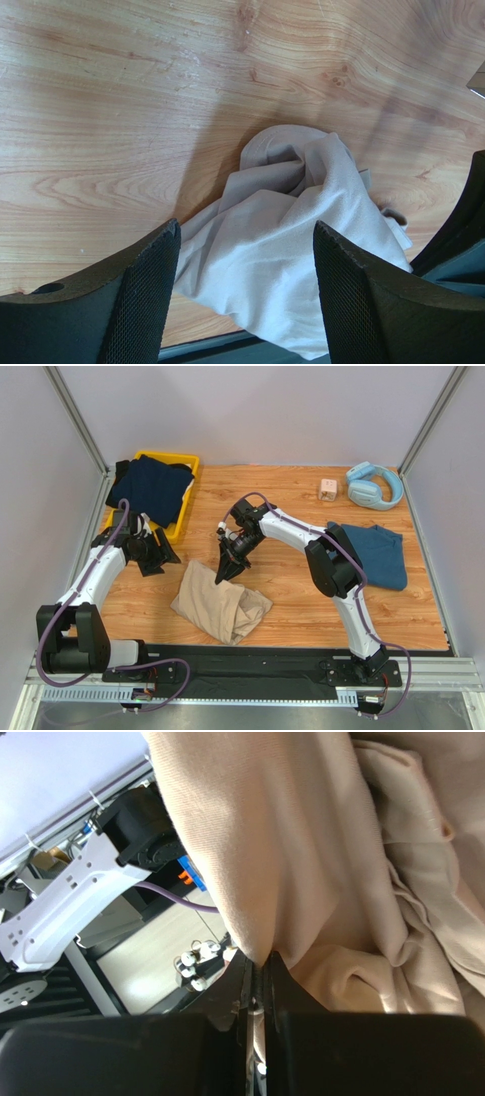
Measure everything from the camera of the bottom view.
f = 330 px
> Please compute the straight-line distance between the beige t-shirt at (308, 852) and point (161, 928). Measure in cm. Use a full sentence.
In the real scene, the beige t-shirt at (308, 852) and point (161, 928) are separated by 475.5cm, point to point.
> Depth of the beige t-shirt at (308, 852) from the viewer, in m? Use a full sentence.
The camera sees the beige t-shirt at (308, 852) at a depth of 0.122m.
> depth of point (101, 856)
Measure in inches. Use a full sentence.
Relative to the camera, point (101, 856) sits at a depth of 14.9in.
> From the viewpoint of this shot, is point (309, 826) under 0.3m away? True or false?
True
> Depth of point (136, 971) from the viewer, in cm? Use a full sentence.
The distance between the lens and point (136, 971) is 463.1cm.
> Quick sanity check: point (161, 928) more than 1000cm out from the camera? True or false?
False
